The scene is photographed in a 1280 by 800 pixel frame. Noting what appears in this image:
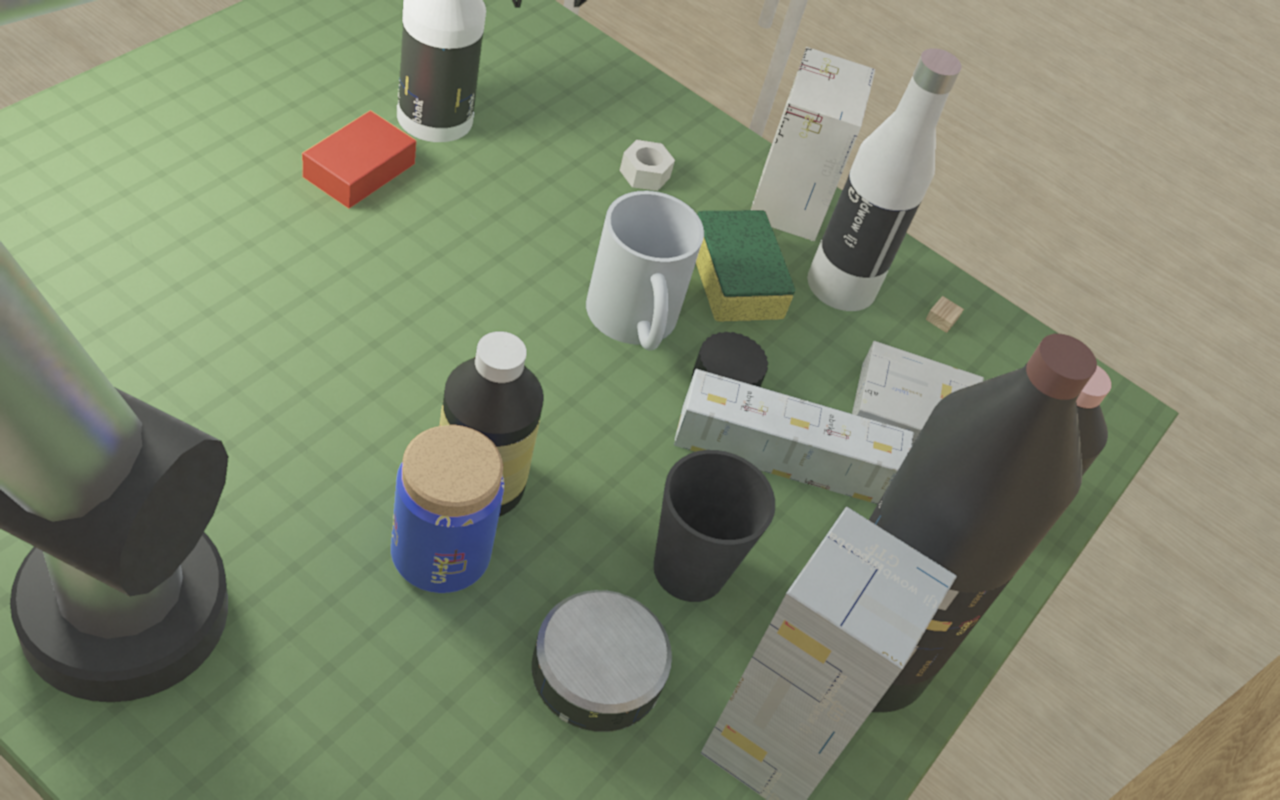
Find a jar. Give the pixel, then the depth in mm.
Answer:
(446,508), 786 mm

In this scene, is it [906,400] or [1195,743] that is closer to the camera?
[906,400]

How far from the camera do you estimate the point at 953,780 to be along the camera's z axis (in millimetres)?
1752

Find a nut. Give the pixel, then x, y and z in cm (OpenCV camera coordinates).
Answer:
[647,165], at (0.7, -20.6, 116.5)

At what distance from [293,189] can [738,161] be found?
15.39 inches

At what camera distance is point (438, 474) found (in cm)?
79.4

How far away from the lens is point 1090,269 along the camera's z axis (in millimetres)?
2460

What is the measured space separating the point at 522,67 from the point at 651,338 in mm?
375

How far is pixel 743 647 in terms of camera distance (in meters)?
0.881

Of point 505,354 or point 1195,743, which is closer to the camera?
point 505,354

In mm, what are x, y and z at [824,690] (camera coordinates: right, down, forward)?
(99, 156, 710)

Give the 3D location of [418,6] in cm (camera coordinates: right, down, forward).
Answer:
(-17.4, -31.0, 104.4)

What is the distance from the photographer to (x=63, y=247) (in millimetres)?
983

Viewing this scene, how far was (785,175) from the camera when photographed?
43.34 inches

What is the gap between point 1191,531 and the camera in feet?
6.905

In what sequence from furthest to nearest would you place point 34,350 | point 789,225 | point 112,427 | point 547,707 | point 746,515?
point 789,225 > point 746,515 > point 547,707 > point 112,427 > point 34,350

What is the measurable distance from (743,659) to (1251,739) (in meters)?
0.482

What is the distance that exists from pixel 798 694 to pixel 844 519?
10.1 centimetres

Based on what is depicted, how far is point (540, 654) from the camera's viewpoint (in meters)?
0.813
